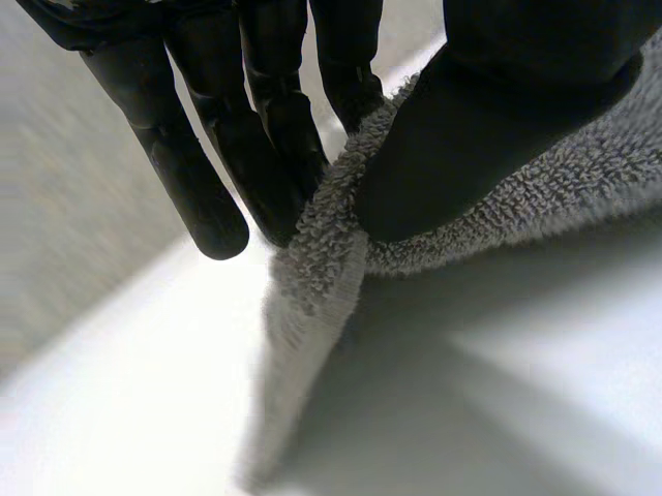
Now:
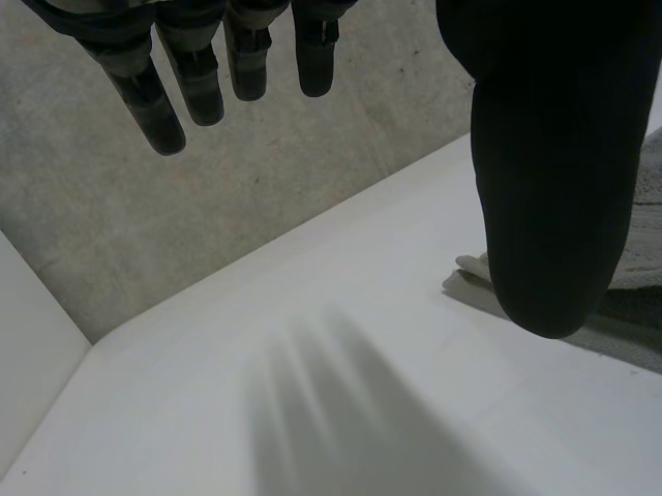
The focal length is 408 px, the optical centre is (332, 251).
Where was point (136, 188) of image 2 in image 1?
out of view
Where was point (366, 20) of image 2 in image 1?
out of view
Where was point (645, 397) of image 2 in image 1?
[548, 390]
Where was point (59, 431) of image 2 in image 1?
out of view
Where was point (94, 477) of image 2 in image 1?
out of view
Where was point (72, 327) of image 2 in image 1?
out of view
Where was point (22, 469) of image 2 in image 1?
out of view
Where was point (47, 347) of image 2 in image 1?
out of view
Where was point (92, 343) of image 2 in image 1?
out of view
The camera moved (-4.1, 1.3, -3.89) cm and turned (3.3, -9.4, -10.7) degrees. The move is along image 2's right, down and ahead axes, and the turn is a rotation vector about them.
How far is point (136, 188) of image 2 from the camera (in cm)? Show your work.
Match in image 1: out of view, so can't triangulate
Depth by eye ≈ 62.1 cm
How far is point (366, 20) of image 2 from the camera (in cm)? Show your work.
Match in image 1: out of view, so can't triangulate
Depth by eye ≈ 66.2 cm
